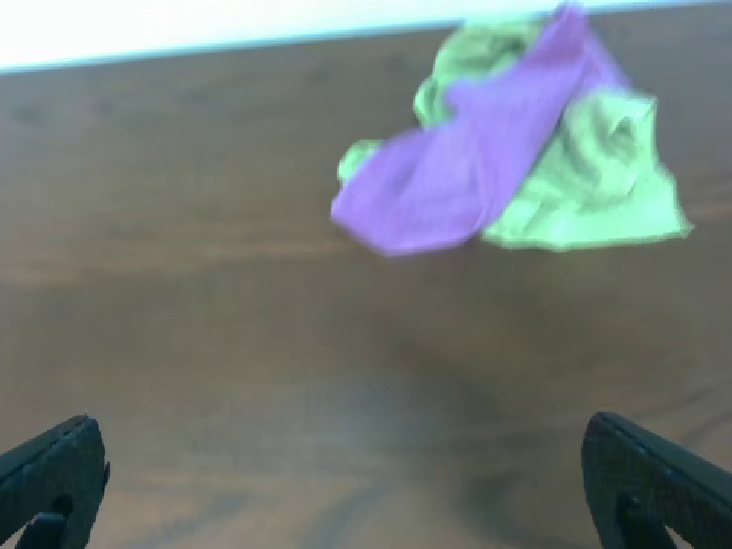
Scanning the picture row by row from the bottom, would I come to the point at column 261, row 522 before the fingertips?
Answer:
yes
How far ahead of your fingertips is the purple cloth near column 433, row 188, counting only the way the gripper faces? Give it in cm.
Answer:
about 30.1 cm
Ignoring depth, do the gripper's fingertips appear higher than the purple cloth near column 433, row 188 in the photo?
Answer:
no
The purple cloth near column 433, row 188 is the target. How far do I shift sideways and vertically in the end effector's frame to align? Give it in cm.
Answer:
7.3 cm to the right, then 2.8 cm down
